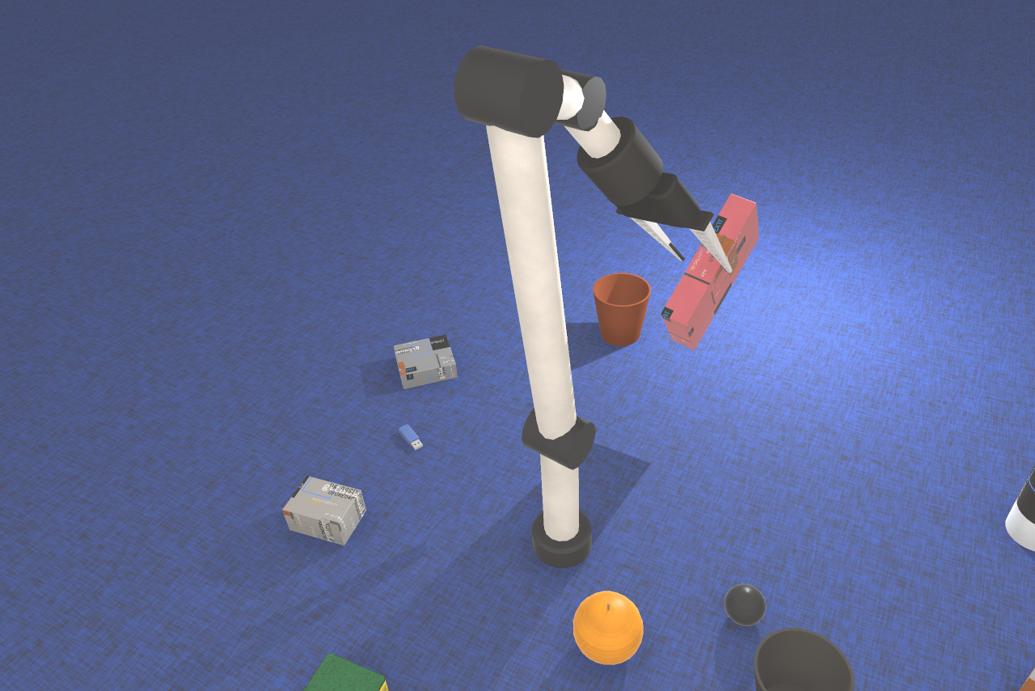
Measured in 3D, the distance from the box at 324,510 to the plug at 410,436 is 17.4 centimetres.
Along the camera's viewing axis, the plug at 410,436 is 110.0 centimetres out.
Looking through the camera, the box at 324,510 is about 96.7 centimetres away.
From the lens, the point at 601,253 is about 144.0 centimetres away.
